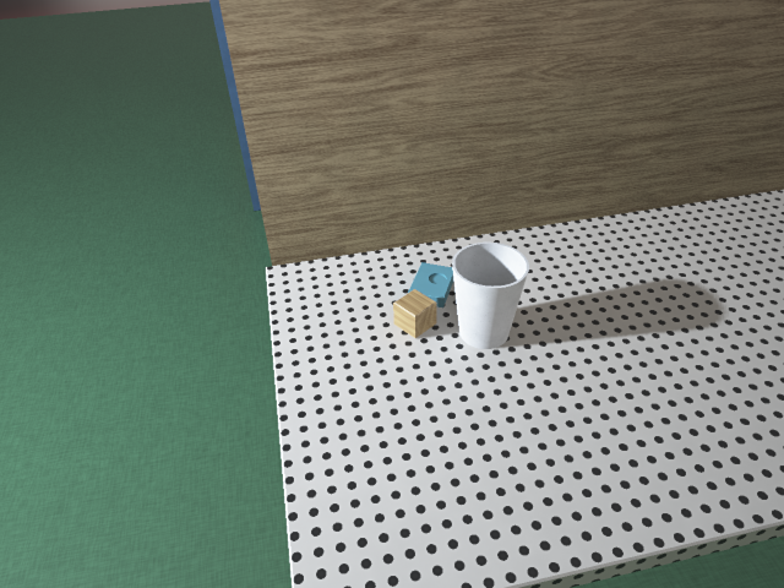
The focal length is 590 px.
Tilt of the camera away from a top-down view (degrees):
50°
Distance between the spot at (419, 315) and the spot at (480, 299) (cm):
9 cm
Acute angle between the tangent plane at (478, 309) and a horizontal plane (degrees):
83°
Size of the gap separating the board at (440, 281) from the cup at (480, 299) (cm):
3 cm
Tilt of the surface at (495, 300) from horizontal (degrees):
83°
